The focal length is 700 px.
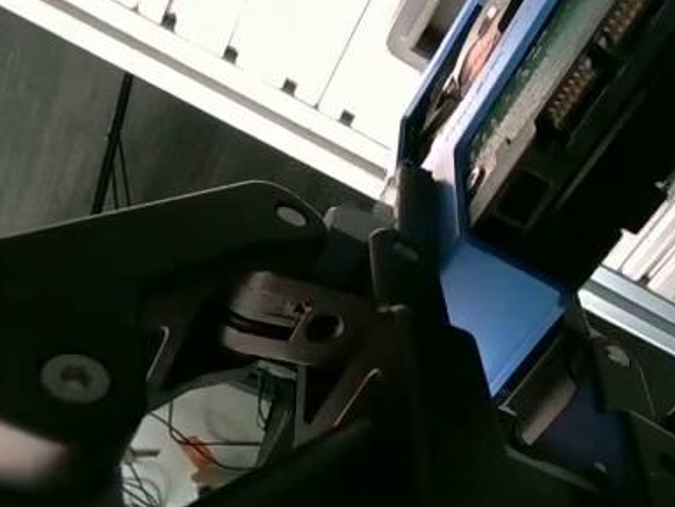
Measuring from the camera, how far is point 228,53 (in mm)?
443

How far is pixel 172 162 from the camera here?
4.398ft

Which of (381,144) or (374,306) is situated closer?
(374,306)

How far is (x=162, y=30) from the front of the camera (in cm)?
43.7

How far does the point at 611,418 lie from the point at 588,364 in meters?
0.019

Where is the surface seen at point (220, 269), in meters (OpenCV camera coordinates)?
(-0.016, 0.002, 0.098)

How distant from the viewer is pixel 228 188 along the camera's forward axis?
11.1 centimetres

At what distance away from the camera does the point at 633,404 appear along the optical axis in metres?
0.106

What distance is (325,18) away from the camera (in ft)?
1.380

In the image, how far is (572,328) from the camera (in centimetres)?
12.5

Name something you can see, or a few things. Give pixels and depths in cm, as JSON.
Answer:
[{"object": "green circuit board", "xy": [561, 67], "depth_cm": 11.6}]

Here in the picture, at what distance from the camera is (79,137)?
1338 millimetres

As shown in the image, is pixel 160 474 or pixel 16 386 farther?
pixel 160 474

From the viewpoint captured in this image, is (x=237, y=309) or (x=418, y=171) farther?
(x=418, y=171)

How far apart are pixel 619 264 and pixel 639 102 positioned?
39.4cm

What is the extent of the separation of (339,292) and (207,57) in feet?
1.189

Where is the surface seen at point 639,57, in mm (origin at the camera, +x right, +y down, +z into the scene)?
(46, -30, 104)

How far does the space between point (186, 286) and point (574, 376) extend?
0.067 metres
